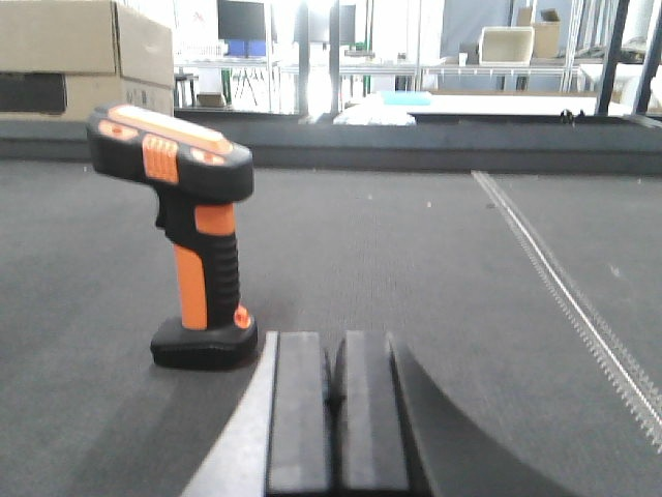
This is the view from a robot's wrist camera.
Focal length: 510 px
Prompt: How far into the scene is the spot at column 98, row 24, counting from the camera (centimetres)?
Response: 92.5

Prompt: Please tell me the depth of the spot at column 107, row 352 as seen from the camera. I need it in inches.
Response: 15.8

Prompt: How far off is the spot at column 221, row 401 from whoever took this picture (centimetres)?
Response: 34.8

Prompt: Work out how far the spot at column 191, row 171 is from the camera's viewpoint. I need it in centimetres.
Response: 32.3

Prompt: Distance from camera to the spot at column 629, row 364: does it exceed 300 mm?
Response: Yes

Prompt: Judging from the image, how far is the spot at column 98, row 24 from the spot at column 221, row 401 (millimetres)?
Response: 824

